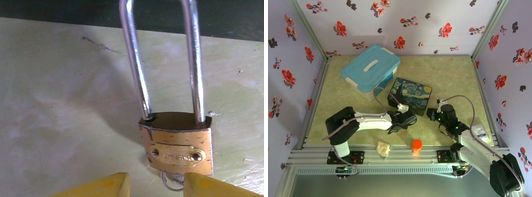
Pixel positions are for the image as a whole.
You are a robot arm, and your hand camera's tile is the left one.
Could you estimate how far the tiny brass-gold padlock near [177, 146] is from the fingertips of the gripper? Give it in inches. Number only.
0.6
